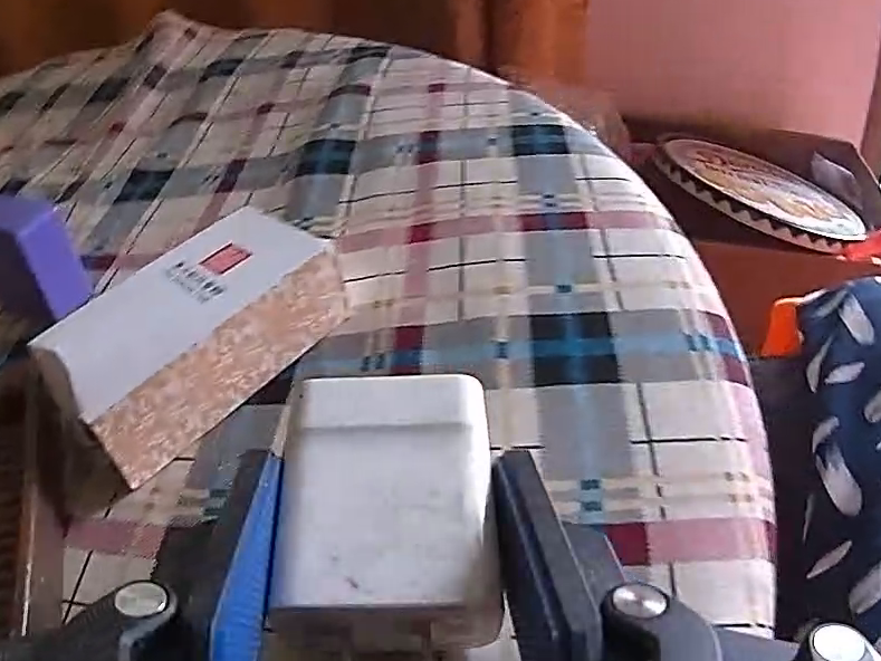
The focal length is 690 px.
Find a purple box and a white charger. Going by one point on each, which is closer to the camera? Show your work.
Purple box: at (18, 241), depth ~ 18.6 cm
White charger: at (384, 534), depth ~ 10.3 cm
Compare the depths: 10.3 < 18.6
Closer: white charger
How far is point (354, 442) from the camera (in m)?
0.117
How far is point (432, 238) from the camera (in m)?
0.208
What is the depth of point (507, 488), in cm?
10.6
